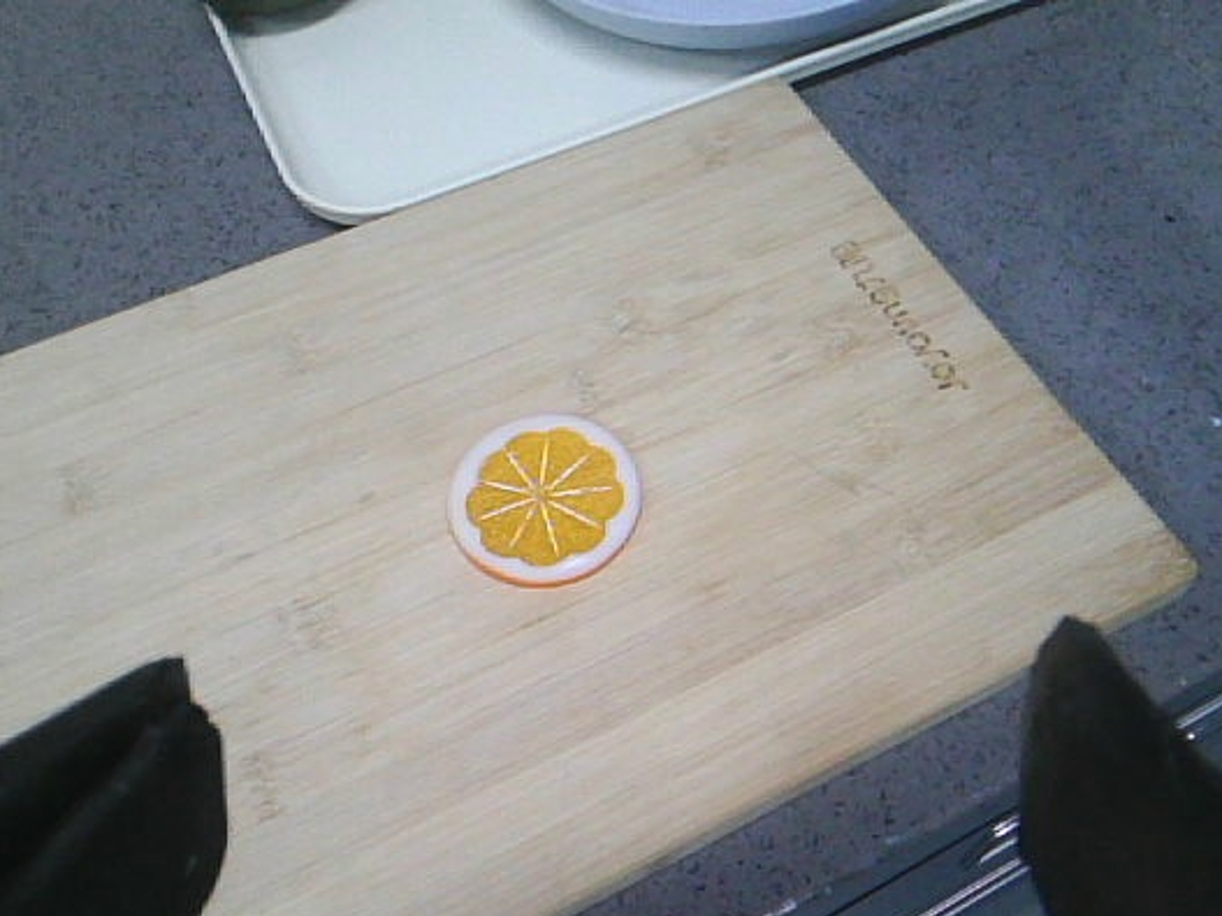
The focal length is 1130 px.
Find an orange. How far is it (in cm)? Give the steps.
Position in the image: (543, 499)
Opposite edges: (451, 500), (638, 500)
Apparent span = 638 - 451 = 187 px
Real span ≈ 5.5 cm
Distance = focal length · real span / apparent span = 1130 · 5.5 / 187 = 33.2 cm
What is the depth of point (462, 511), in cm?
33.3
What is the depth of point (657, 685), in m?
0.31
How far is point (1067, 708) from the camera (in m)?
0.10
